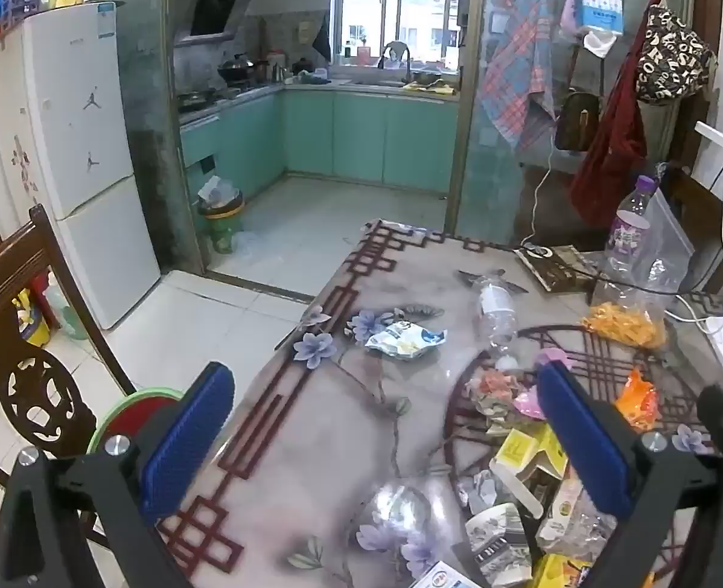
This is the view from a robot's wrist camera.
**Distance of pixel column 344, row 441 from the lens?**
1.3 feet

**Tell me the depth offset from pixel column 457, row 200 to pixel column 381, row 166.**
4.8 feet

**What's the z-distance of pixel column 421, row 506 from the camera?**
1.1 feet

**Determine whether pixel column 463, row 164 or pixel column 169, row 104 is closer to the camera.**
Pixel column 463, row 164

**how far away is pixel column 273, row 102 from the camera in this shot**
7.9 feet

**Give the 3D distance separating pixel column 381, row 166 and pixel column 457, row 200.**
5.2 feet

